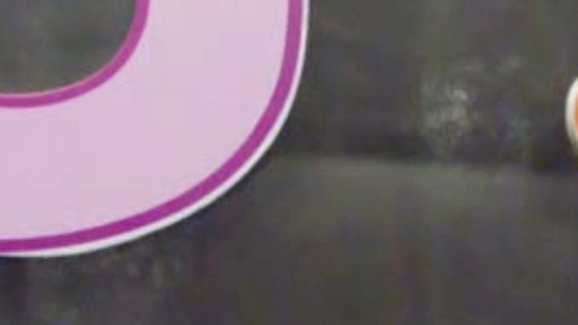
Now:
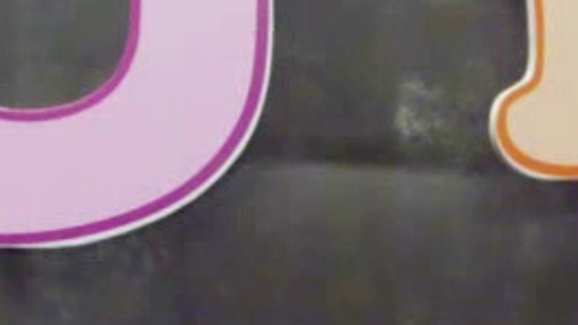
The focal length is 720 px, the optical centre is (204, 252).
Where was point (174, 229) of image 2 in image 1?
[193, 233]
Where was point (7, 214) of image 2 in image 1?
[0, 208]
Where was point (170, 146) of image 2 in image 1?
[189, 130]
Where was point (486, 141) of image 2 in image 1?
[560, 132]
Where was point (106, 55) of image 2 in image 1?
[112, 29]
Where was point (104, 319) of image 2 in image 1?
out of view
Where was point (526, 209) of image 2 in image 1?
out of view
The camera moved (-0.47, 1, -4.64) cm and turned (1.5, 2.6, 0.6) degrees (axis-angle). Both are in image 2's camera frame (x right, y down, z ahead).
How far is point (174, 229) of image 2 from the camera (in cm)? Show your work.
In image 1: (193, 233)
Lens distortion: small
Corrected for the turn = (193, 233) rotated by (-1.5, -2.6, -0.6) degrees = (160, 252)
Disparity in y = 252 - 229 = 23 px
Pixels from centre = 252 - 252 = 0 px
Depth = (focal length × move down - pixels from centre × move ahead) / disparity = (720 × 1 - 0 × (-4.64)) / 23 = (720 - 0) / 23 = 720 / 23 = 31.3 cm
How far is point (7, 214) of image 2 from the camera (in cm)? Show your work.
In image 1: (0, 208)
Lens distortion: too large to triangulate
Depth by eye ≈ 31.1 cm
